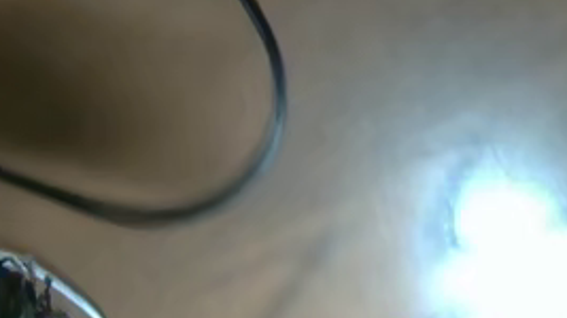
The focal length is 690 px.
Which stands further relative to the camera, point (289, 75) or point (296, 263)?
point (296, 263)

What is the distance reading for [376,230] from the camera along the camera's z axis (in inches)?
12.70

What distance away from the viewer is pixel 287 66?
0.306 metres

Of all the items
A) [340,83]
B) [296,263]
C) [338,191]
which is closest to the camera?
[340,83]

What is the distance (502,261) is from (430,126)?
0.235 feet

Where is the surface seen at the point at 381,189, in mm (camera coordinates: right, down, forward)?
(45, 14, 314)

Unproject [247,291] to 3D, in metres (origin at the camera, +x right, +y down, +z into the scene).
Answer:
(-0.016, 0.065, 0.357)

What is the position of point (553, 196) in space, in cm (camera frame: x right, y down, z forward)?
(11.7, 1.6, 29.1)

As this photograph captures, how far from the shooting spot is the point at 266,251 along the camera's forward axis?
34.5 cm

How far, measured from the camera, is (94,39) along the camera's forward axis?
330 mm

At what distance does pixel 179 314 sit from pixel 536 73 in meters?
0.219

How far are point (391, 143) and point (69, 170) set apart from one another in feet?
0.542

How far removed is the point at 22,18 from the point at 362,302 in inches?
8.32

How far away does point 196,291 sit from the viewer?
1.203ft

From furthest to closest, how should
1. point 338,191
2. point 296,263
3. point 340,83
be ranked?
1. point 296,263
2. point 338,191
3. point 340,83

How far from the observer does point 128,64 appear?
330mm

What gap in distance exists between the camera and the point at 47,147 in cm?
36.1

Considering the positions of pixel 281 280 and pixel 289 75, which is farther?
pixel 281 280

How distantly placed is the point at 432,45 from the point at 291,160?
85mm

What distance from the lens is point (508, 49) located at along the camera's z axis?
0.896 ft

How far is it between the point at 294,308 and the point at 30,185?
0.486 ft

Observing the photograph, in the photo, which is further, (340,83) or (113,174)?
(113,174)

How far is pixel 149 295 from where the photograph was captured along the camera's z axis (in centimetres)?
37.7
